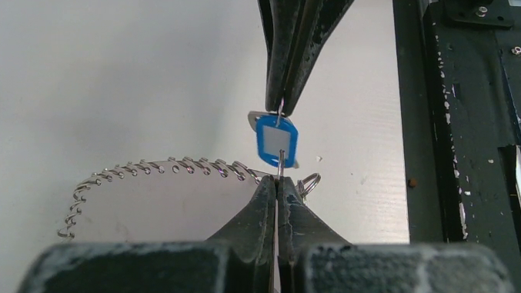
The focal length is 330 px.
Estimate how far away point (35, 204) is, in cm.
24.5
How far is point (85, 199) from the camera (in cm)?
20.5
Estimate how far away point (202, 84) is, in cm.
30.0
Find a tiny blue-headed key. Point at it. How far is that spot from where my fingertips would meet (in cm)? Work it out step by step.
Where the fingertips would meet: at (277, 184), depth ≈ 14.9 cm
Tiny blue-headed key: at (275, 129), depth ≈ 16.3 cm
Forward = object depth - fingertip depth = 16.3 - 14.9 = 1.4 cm
Right of the fingertips ≈ -0.1 cm
Down from the fingertips ≈ -2.5 cm
Total distance = sqrt(forward^2 + right^2 + down^2) = sqrt(1.4^2 + (-0.1)^2 + (-2.5)^2) = 2.9 cm
